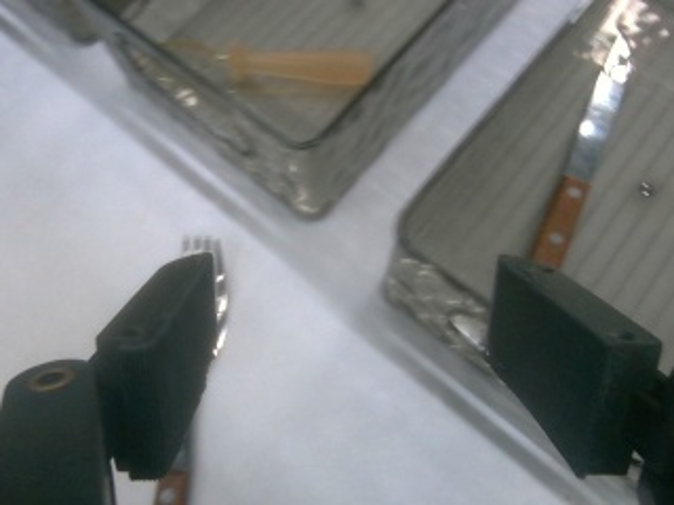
the knife located at x=580, y=158 distance from lens: 0.249 m
the surface at x=601, y=47 vs the surface at x=466, y=24 closest: The surface at x=466, y=24
farther item, the surface at x=386, y=102 vs the surface at x=66, y=110: The surface at x=66, y=110
camera range to the surface at x=338, y=217: 0.239 m
the knife located at x=580, y=158 ↔ the surface at x=386, y=102 distance: 0.119 m
the surface at x=314, y=215 camera distance: 0.232 m
